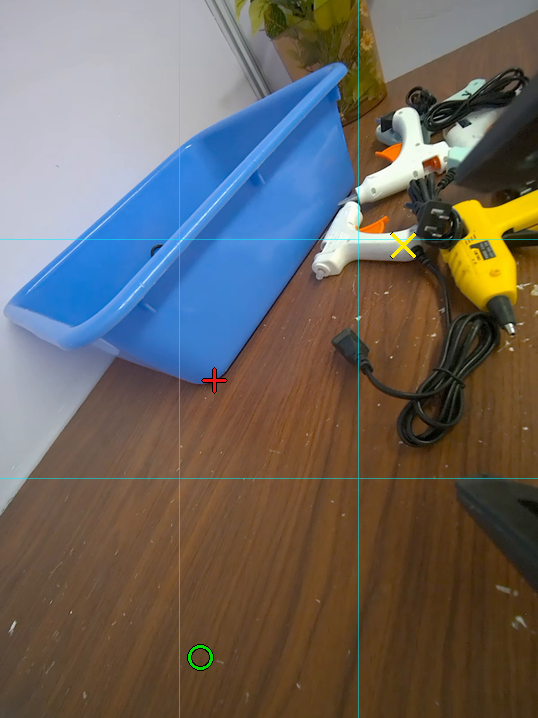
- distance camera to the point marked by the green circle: 188 mm.
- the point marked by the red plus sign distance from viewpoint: 309 mm.
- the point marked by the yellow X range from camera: 253 mm.
